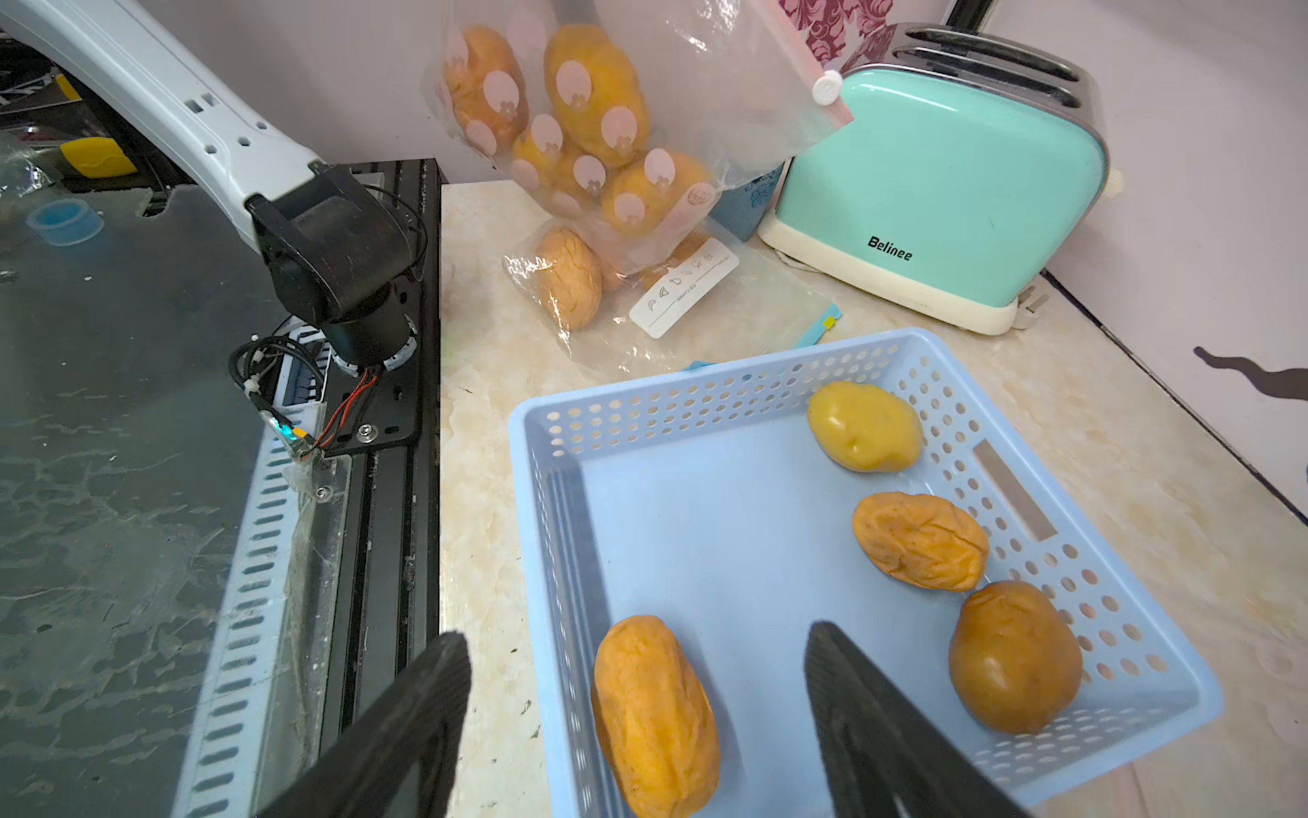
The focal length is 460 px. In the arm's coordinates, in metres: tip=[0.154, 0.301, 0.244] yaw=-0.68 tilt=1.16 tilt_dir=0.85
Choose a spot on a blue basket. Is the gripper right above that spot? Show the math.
Blue basket: pixel (680, 511)
Spot straight below the gripper: (608, 741)
Error right in the image ≈ 0.051 m
Error up in the image ≈ 0.139 m
Image right, in the arm's axes = (cos(yaw), sin(yaw)) = (cos(-0.68), sin(-0.68)) = (0.778, -0.629)
Image up, in the arm's axes = (-sin(yaw), cos(yaw)) = (0.629, 0.778)
Move = error right × image right + error up × image up = 0.051 × (0.778, -0.629) + 0.139 × (0.629, 0.778) = (0.127, 0.076) m
Target = tip + move = (0.154, 0.301) + (0.127, 0.076) = (0.281, 0.377) m
Distance to move = √(0.127² + 0.076²) = 0.148 m
Lined up (within 0.02 m)? 0.148 ≥ 0.02, so no
